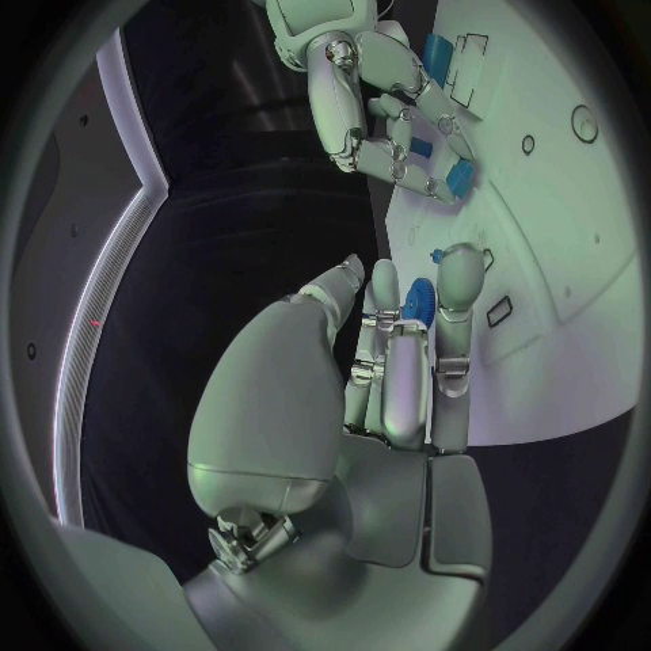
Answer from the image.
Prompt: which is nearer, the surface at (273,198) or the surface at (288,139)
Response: surface at (273,198)

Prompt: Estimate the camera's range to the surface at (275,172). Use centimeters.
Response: 100.5

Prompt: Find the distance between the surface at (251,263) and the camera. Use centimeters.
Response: 73.5

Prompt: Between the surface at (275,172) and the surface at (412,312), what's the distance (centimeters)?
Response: 118.2

